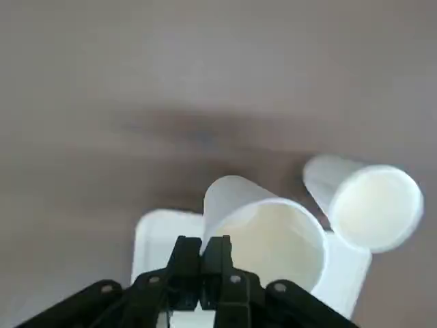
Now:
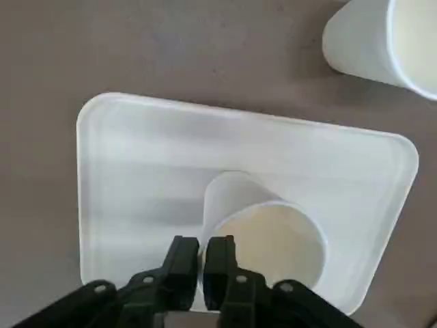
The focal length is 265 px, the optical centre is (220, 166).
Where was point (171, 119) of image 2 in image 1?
[200, 225]
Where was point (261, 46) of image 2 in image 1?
[263, 179]
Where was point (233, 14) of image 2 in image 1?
[244, 160]
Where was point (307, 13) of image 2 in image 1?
[293, 160]
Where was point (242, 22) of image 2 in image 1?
[250, 165]
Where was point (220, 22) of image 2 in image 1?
[235, 165]
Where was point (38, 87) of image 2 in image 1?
[110, 203]
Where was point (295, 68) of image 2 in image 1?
[285, 192]
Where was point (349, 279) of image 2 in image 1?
out of view
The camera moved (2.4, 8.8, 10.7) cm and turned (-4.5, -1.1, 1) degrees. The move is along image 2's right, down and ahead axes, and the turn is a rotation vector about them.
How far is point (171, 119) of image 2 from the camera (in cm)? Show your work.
In image 1: (200, 225)
Lens distortion: small
With the camera's turn undone = (200, 225) rotated by (4.5, 1.1, -1) degrees = (206, 204)
Parallax in y = 204 - 119 = 85 px
Pixels from centre = 204 - 166 = 38 px
Depth = (focal length × move down - pixels from centre × move ahead) / parallax = (265 × 8.8 - 38 × 10.7) / 85 = (2332 - 406.6) / 85 = 1925.4 / 85 = 22.7 cm
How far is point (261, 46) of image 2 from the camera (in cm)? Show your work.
In image 1: (263, 179)
Lens distortion: small
With the camera's turn undone = (263, 179) rotated by (4.5, 1.1, -1) degrees = (268, 157)
Parallax in y = 157 - 46 = 111 px
Pixels from centre = 157 - 166 = -9 px
Depth = (focal length × move down - pixels from centre × move ahead) / parallax = (265 × 8.8 - (-9) × 10.7) / 111 = (2332 - (-96.3)) / 111 = 2428.3 / 111 = 21.9 cm
